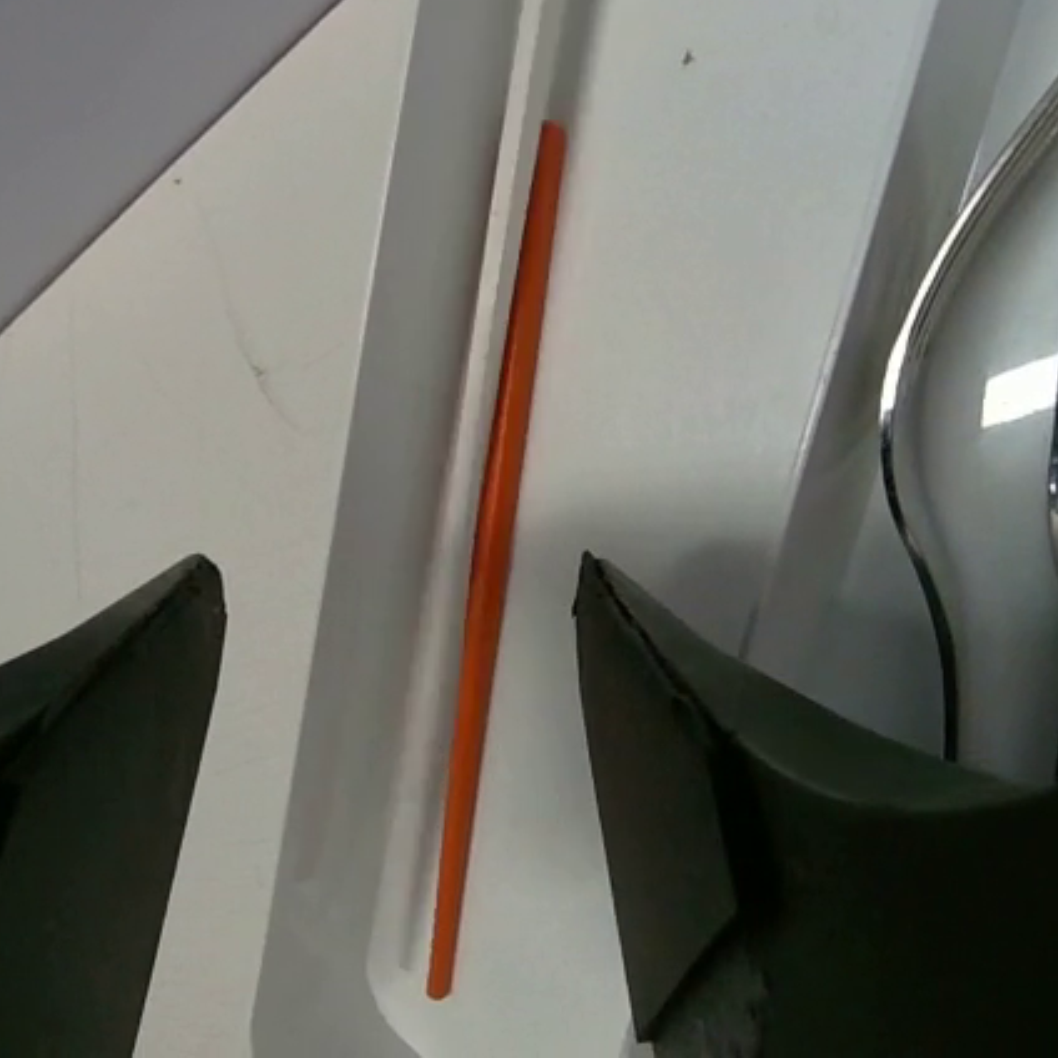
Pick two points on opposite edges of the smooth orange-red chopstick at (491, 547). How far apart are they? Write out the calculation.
True size ≈ 18.9 cm
Edges: (431, 997), (549, 124)
Size in the image = sqrt((549 - 431)^2 + (997 - 124)^2) = 881 px
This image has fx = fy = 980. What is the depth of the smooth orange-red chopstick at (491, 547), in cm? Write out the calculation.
Distance from the camera = focal length * true size / size in the image = 980 * 18.9 / 881 = 21.0 cm
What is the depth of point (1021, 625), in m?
0.136
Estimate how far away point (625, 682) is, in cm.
11.4
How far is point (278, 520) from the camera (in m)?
0.249
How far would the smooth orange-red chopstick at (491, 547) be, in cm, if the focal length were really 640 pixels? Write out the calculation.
Distance from the camera = focal length * true size / size in the image = 640 * 18.9 / 881 = 13.7 cm
